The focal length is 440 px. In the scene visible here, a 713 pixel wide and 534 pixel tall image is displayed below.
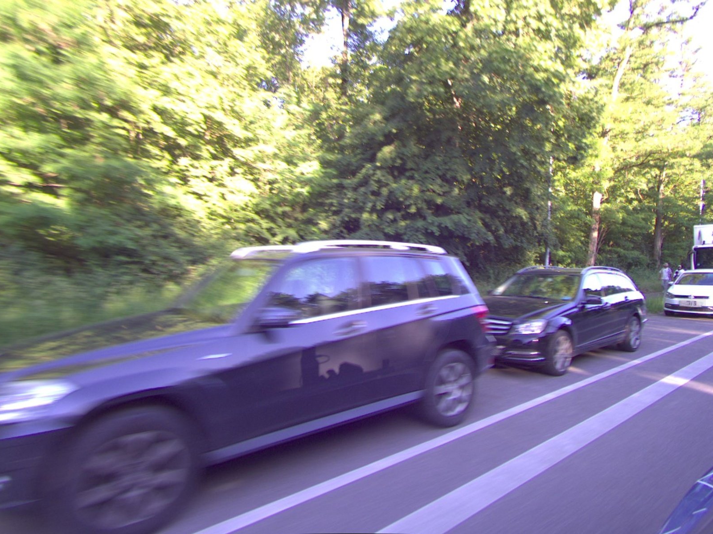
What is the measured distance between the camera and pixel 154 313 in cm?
383

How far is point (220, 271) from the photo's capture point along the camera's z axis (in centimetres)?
388

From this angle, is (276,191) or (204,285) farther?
(276,191)

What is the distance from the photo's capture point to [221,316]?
4427 mm

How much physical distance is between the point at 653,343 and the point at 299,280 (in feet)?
24.3

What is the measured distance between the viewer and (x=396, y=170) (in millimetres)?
14485

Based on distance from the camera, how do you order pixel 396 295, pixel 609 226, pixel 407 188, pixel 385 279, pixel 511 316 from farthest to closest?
pixel 609 226
pixel 407 188
pixel 511 316
pixel 385 279
pixel 396 295

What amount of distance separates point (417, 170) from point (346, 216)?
2.70m

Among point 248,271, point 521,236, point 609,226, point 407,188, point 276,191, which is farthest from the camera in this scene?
point 609,226

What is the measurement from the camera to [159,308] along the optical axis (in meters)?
3.88

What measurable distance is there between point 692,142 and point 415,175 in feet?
55.4

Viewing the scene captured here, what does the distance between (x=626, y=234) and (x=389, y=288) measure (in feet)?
111

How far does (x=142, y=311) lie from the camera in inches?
142

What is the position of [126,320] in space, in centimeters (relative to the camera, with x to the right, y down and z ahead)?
(-158, 35, 303)

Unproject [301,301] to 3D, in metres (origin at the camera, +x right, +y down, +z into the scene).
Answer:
(-0.56, 0.33, 4.47)

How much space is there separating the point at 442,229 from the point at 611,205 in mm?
16229

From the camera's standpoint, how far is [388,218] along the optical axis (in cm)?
1734

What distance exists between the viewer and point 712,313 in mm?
13725

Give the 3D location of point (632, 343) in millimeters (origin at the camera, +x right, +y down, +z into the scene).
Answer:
(4810, 1288, 7742)

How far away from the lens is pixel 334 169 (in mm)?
15561

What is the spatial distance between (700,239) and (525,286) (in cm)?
1777

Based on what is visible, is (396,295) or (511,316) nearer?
(396,295)

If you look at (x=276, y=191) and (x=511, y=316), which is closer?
(x=511, y=316)
